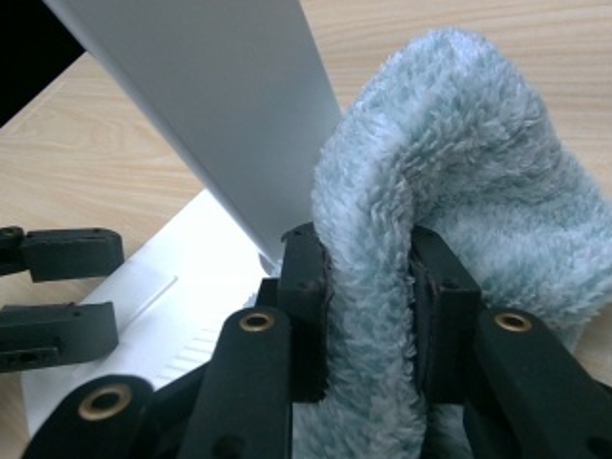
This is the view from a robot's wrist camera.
Query: The surface at [509, 113]: more than 1 inch from the lens or not?
a. No
b. Yes
Result: b
Query: Depth to the green cloth at pixel [480, 180], please.
a. 2 inches
b. 4 inches
Result: b
Query: Please report the distance between the lens and the surface at [530, 48].
a. 4 inches
b. 16 inches
c. 2 inches
d. 8 inches
Result: d
Query: Taking 8 inches as the threshold, is the surface at [429, 173] beyond it from the camera?
a. Yes
b. No
Result: b
Query: How much distance separates the camera from the surface at [580, 20]?
a. 8 inches
b. 4 inches
Result: a
Query: How far apart, point to point, are the surface at [429, 173] and the surface at [580, 20]?
a. 7 inches
b. 25 inches
c. 13 inches
Result: a
Query: Depth estimate for the surface at [475, 264], please.
a. 4 inches
b. 7 inches
Result: a
